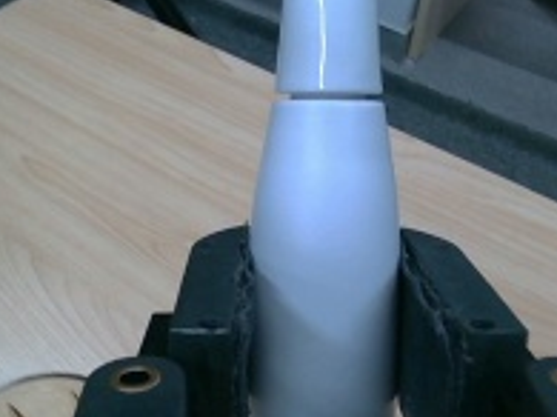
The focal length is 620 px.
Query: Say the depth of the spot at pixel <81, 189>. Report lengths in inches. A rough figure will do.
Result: 16 in
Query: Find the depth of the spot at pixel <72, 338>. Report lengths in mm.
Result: 336 mm
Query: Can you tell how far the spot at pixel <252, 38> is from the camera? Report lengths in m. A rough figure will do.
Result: 1.61 m
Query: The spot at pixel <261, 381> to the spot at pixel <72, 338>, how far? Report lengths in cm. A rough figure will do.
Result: 27 cm
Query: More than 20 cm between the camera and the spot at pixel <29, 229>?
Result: yes
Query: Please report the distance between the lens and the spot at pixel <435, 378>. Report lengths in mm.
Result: 79 mm
